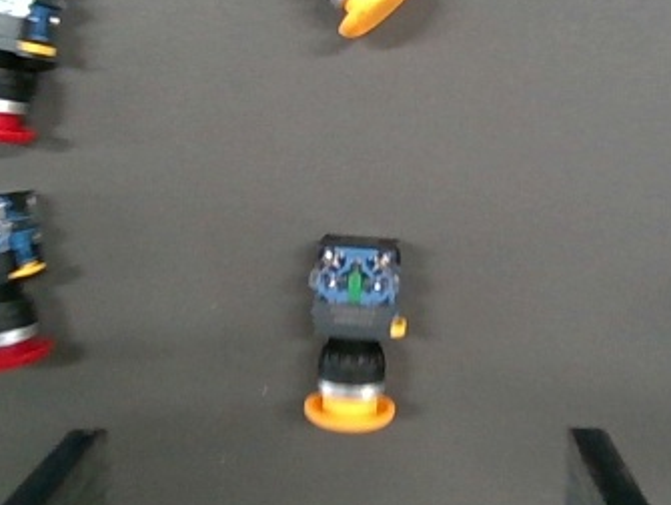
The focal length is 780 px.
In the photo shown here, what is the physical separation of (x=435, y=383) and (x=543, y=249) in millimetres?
79

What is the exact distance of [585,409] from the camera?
1.170 ft

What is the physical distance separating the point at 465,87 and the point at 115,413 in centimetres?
22.5

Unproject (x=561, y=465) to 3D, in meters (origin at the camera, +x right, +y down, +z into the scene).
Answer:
(0.105, 0.098, 0.364)

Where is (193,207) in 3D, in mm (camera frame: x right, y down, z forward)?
(-64, -21, 356)

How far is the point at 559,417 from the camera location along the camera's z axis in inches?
14.13

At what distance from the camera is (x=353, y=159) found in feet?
1.125

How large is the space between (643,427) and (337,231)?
0.547 feet

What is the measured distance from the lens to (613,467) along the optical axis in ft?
0.437

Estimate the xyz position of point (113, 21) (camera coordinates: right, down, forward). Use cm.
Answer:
(-9.9, -10.3, 34.1)

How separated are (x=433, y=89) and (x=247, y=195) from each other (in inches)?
3.78

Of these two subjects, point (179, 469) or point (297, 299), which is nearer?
point (297, 299)

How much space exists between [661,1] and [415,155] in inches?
4.86

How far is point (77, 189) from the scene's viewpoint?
360mm

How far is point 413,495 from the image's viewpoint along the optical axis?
37.5cm

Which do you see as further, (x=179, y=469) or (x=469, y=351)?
(x=179, y=469)

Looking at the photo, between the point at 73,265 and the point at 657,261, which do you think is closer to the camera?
the point at 657,261

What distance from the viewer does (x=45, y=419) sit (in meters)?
0.387

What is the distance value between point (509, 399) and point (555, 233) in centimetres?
8.0

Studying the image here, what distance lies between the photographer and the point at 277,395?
1.219ft

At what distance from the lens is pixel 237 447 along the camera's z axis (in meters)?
0.379
